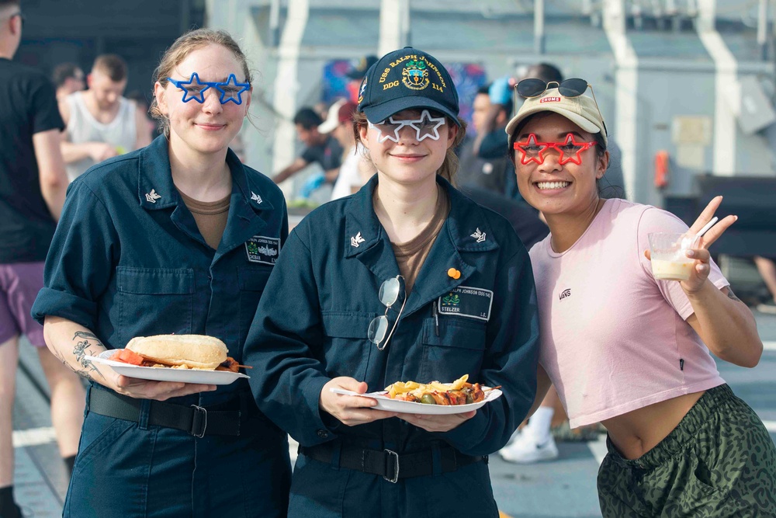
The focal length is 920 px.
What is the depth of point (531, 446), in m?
5.77
